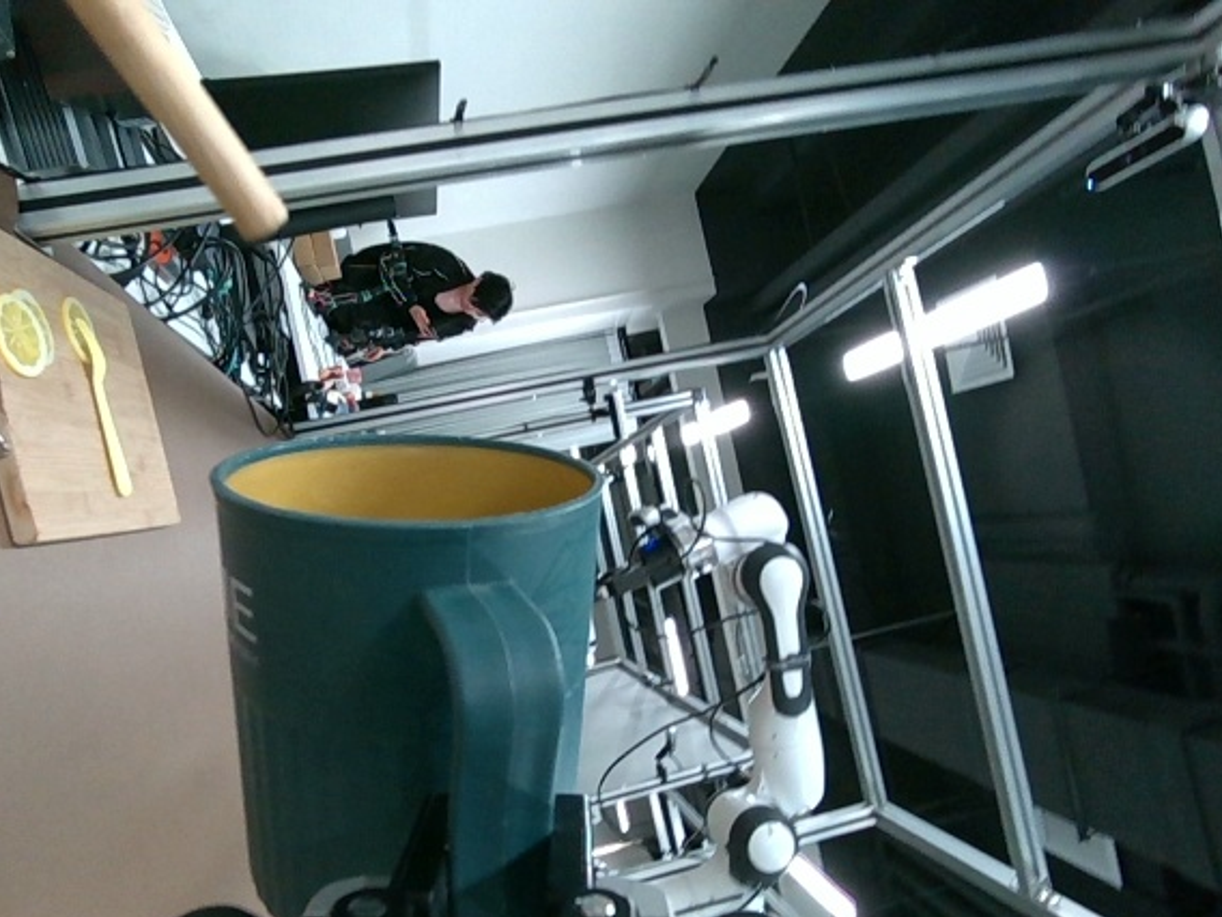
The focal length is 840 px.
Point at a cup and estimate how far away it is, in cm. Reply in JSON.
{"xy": [411, 575], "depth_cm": 13.1}
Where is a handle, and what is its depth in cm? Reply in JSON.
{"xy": [231, 160], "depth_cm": 15.1}
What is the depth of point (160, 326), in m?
1.05
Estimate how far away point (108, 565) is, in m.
0.73
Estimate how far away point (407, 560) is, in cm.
13.0
